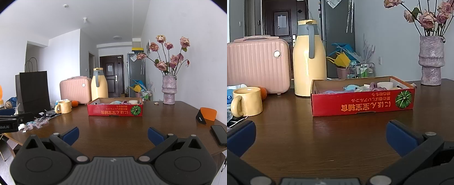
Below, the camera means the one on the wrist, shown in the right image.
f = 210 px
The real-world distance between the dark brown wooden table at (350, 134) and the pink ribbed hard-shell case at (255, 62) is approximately 526 millimetres.
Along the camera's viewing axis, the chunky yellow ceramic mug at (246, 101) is 589 millimetres out.
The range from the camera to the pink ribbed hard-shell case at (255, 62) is 790 millimetres.
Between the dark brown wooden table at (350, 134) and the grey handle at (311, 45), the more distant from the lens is the grey handle.
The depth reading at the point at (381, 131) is 505 millimetres.
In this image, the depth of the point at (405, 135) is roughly 121 millimetres.
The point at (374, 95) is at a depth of 611 millimetres.
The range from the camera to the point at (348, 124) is 553 millimetres.
